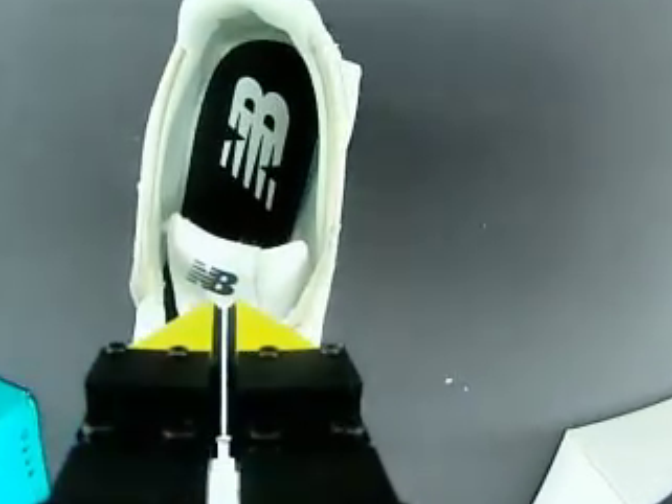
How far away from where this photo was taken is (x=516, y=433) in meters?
0.29

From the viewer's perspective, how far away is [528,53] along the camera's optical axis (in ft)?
0.78

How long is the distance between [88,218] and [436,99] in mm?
224

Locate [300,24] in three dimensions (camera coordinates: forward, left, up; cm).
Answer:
(13.6, 1.0, 7.7)

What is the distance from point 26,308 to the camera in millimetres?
256

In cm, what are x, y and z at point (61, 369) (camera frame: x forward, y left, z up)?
(26.6, 18.6, -9.6)

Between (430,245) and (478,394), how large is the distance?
0.11 metres

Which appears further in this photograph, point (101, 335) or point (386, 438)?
point (386, 438)

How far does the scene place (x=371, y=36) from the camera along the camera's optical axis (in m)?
0.23

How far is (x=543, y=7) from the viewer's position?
232 millimetres

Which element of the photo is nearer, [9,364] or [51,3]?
[51,3]

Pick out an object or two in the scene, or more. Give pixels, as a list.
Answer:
- white shoe tongue (214,277)

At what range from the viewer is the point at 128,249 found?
0.817 feet

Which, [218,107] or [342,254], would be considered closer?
[218,107]

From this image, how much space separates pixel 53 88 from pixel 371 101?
0.20 meters

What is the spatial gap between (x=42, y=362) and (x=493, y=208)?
1.050ft

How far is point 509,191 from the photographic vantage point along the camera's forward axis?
9.96 inches

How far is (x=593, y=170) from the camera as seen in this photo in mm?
254
